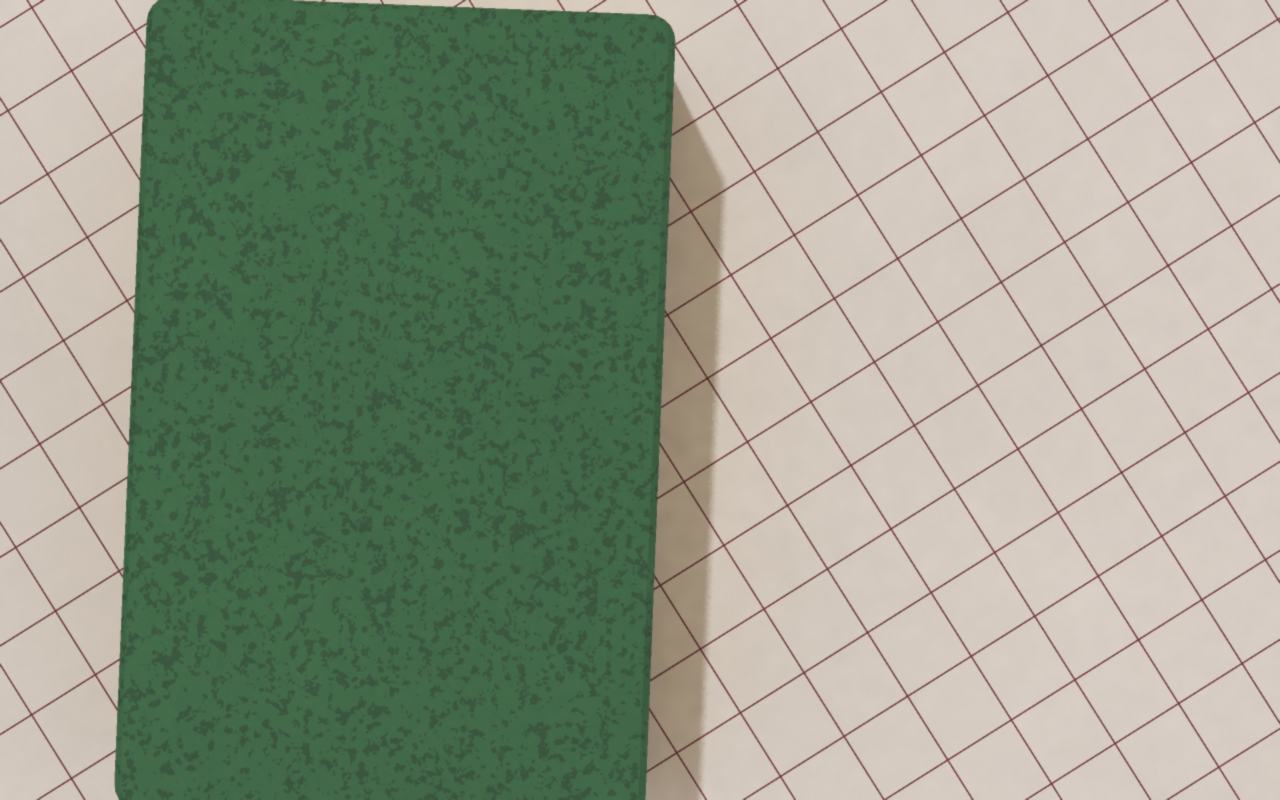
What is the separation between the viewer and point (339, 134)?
0.35 m

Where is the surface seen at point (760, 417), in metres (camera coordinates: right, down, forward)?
(0.019, 0.003, 0.388)

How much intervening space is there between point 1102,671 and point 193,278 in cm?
15.1

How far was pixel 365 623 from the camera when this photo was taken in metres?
0.35

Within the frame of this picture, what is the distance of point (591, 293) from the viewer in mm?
348

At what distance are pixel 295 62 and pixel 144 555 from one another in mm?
71

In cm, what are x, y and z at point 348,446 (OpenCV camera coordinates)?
(-4.0, 0.6, 34.8)

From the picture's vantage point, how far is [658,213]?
34.8cm

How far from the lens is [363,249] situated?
348mm

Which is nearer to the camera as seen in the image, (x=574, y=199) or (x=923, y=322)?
(x=574, y=199)

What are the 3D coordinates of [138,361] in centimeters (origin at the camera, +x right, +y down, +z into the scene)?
(-6.9, -0.5, 34.8)

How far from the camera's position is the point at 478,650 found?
0.35m

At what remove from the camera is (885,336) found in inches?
15.30

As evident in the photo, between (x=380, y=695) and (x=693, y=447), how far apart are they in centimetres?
6.9

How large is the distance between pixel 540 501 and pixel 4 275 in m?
0.10

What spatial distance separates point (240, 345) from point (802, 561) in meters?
0.10

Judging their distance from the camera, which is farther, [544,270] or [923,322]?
[923,322]

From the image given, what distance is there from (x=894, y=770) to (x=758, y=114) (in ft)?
0.34

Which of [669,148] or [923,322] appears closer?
[669,148]

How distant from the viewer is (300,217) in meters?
0.35

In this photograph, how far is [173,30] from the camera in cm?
34.9
